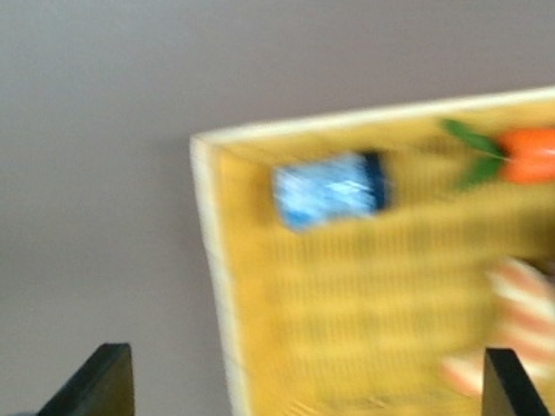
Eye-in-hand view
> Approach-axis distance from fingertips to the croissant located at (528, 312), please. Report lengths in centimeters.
27.9 centimeters from the fingertips.
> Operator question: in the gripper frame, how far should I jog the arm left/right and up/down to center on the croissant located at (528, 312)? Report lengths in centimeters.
Go 14.6 centimeters right and 10.1 centimeters down.
